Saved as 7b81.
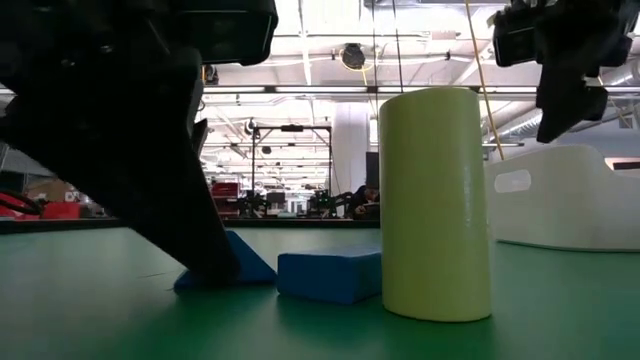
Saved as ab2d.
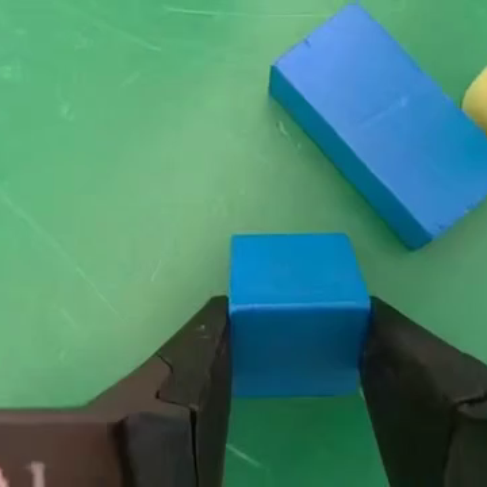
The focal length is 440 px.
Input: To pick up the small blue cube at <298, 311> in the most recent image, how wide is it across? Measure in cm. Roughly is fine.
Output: 3
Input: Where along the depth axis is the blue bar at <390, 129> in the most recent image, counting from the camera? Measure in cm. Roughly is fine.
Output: 11
